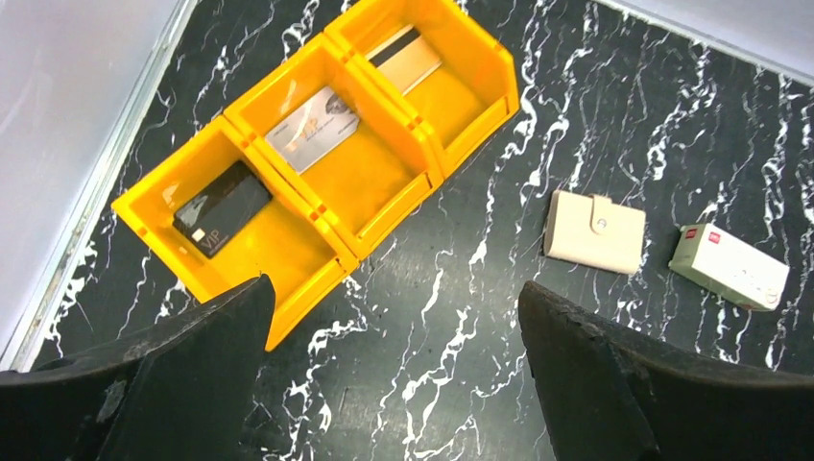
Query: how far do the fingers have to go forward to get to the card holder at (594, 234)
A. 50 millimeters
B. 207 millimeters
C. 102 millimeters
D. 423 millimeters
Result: B
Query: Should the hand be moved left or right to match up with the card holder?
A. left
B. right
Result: B
